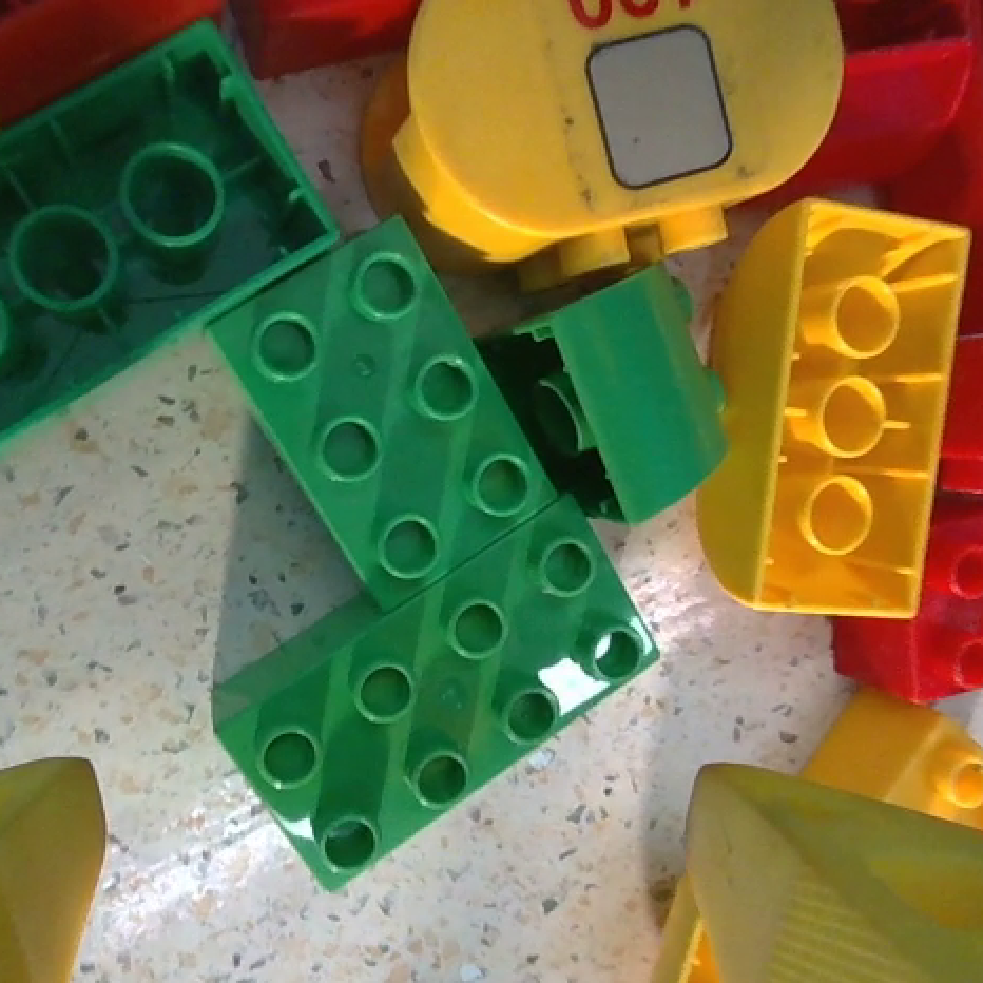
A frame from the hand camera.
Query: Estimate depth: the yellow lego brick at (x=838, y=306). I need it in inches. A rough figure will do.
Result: 5
